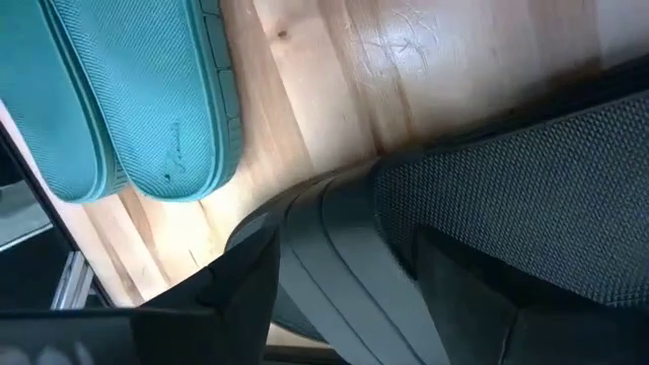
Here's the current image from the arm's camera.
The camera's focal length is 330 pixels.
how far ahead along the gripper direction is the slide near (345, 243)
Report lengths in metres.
0.007
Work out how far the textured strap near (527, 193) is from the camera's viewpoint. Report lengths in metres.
0.104
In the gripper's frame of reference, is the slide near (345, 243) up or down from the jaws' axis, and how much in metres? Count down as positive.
0.007
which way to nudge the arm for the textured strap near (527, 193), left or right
right
